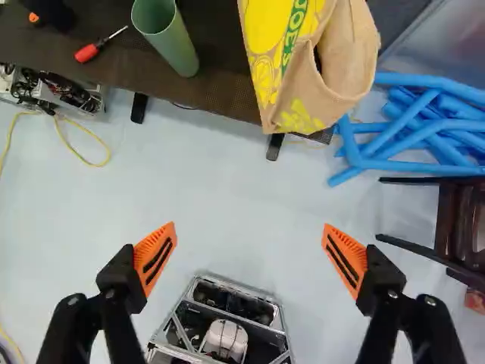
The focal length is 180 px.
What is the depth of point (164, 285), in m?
1.172
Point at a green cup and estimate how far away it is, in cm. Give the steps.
Pixel: (166, 34)
Endpoints: (150, 43), (186, 29)
Apparent size = sqrt((186 - 150)^2 + (43 - 29)^2) = 39 px
Real size: about 7.9 cm
Depth = focal length * real size / apparent size = 180 * 7.9 / 39 = 36.5 cm
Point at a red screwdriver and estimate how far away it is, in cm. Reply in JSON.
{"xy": [88, 53], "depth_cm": 48.4}
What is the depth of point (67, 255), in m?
1.189
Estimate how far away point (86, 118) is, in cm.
117.8
